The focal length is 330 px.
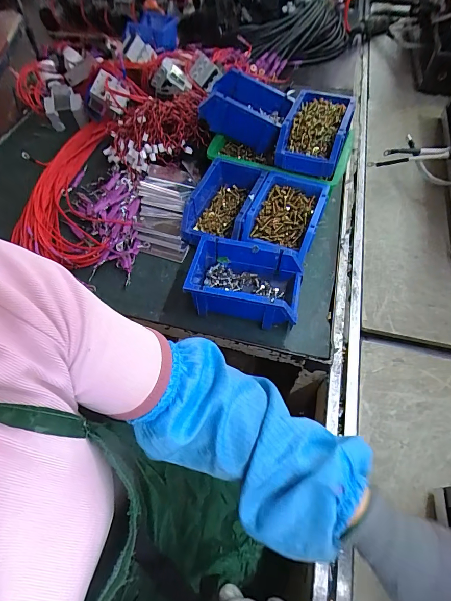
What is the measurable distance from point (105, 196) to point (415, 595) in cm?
66.3

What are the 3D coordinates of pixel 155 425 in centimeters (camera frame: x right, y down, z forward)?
(-6.1, 10.9, 29.1)

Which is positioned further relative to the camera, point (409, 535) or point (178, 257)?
point (178, 257)

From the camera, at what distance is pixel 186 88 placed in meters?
0.732

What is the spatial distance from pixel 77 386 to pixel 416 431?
42.3cm

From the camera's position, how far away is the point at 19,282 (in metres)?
0.203

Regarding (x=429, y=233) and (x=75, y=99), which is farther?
(x=75, y=99)

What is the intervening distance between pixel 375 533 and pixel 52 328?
0.955ft

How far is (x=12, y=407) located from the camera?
0.188 metres

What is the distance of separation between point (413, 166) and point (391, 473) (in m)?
0.591

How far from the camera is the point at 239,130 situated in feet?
2.109

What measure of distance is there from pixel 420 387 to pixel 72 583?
45.6cm

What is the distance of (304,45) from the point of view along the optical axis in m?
1.007

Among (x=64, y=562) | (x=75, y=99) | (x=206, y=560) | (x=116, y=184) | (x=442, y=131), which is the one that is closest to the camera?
(x=64, y=562)

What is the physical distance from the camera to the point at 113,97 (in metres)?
0.649

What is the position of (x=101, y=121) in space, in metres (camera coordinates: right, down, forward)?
(-0.259, -0.373, 0.696)

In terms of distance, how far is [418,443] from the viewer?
43.2 centimetres

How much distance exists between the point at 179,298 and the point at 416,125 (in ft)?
2.706

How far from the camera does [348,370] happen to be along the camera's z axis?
49.0cm

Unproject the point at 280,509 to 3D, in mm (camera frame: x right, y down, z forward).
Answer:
(46, 174, 278)

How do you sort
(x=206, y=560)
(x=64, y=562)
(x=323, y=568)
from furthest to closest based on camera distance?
(x=206, y=560)
(x=323, y=568)
(x=64, y=562)

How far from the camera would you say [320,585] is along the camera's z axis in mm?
364

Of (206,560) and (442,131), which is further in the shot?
(442,131)
